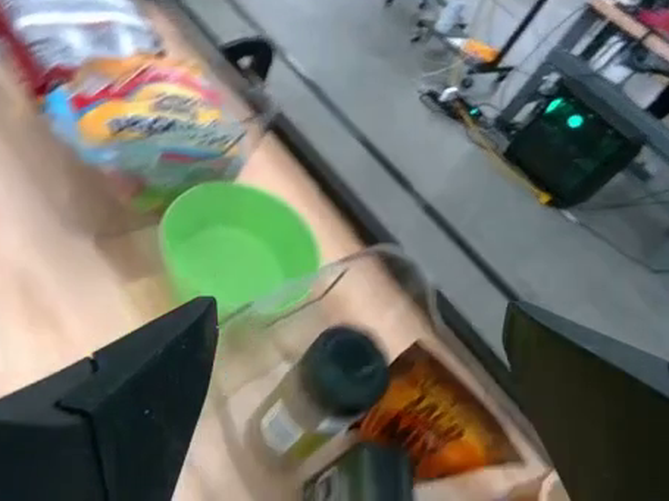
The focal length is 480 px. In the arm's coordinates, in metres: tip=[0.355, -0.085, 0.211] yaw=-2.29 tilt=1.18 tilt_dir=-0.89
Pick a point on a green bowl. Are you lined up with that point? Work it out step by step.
Green bowl: at (238, 246)
Spot straight below the gripper: below the picture
Error right in the picture: about 0.002 m
Error up in the picture: about 0.215 m
Picture right, in the arm's axes = (cos(yaw), sin(yaw)) = (cos(-2.29), sin(-2.29)) = (-0.659, -0.752)
Picture up, in the arm's axes = (-sin(yaw), cos(yaw)) = (0.752, -0.659)
Move = error right * picture right + error up * picture up = 0.002 * (-0.659, -0.752) + 0.215 * (0.752, -0.659) = (0.160, -0.143) m
Target = tip + move = (0.355, -0.085) + (0.160, -0.143) = (0.515, -0.228) m
Length of the move = sqrt(0.160^2 + (-0.143)^2) = 0.215 m
Lined up (within 0.02 m)? 0.215 >= 0.02, so no
